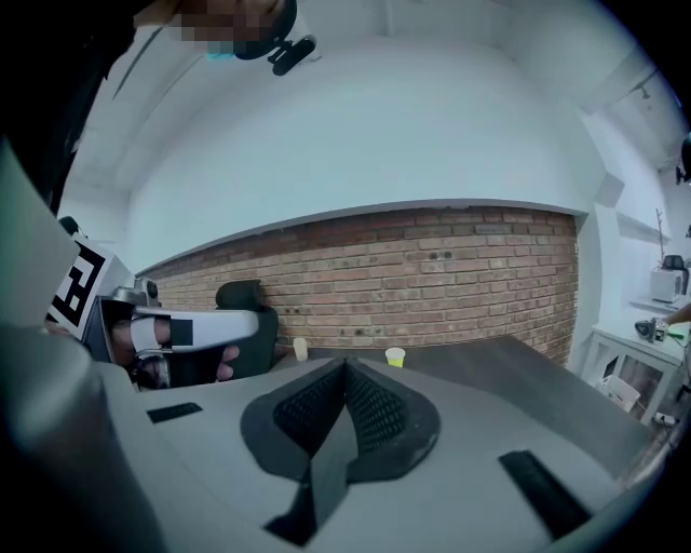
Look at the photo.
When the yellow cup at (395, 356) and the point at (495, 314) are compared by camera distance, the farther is the point at (495, 314).
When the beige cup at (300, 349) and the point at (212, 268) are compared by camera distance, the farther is the point at (212, 268).
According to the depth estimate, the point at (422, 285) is 27 inches from the camera.
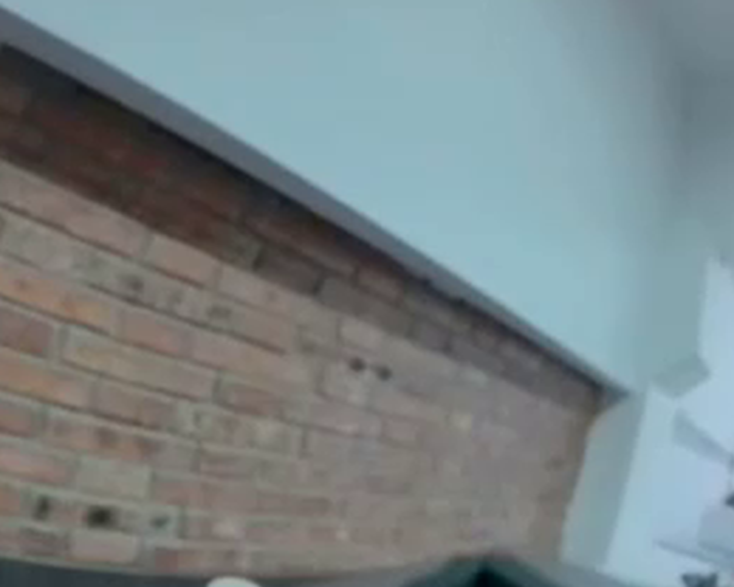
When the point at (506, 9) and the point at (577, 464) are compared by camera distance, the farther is the point at (577, 464).
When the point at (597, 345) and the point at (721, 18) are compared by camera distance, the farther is the point at (721, 18).
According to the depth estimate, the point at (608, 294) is 45 inches from the camera.
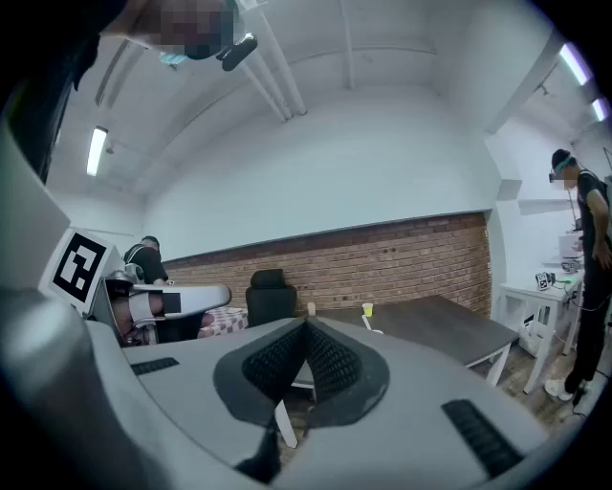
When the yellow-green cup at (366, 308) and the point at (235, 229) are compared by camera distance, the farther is the point at (235, 229).
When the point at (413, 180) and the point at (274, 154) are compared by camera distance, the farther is the point at (274, 154).
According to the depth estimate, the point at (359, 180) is 40 inches from the camera.
